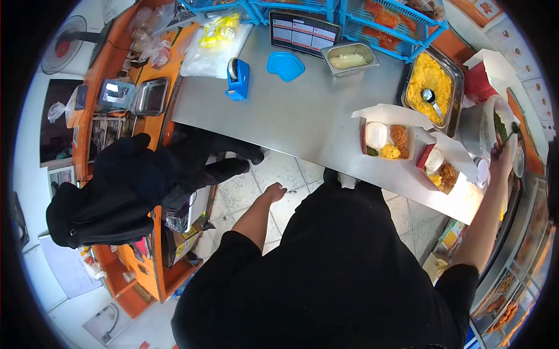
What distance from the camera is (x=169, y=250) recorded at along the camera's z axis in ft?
4.367

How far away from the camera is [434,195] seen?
1.842 feet

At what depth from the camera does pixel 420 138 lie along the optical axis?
544 millimetres

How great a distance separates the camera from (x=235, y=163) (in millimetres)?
1394

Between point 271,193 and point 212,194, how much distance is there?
125.8 centimetres

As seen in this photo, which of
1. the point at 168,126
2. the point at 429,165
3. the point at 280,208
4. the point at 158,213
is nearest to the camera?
the point at 429,165

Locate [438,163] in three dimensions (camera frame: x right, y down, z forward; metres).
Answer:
(0.562, -0.068, 0.495)

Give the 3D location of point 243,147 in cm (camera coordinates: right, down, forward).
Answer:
(-33.2, -25.5, 128.3)

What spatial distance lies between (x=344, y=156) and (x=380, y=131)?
157 millimetres

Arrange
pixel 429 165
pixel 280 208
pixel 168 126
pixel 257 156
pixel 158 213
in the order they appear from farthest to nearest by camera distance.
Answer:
pixel 280 208, pixel 257 156, pixel 158 213, pixel 168 126, pixel 429 165

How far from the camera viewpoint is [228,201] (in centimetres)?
173.9

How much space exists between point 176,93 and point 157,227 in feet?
2.892

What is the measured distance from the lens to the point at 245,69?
57.6 centimetres

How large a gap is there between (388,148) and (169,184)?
93.7 cm

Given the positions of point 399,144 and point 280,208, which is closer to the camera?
point 399,144

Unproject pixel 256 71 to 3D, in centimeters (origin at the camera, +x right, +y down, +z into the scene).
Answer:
(-12.8, -44.8, 61.9)

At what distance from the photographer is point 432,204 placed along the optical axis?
0.575 metres

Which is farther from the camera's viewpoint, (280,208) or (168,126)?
(280,208)

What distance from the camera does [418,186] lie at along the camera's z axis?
0.567 m

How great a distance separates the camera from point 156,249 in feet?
3.256

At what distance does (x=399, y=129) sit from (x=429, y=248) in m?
1.663

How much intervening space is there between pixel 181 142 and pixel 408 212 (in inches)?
75.64
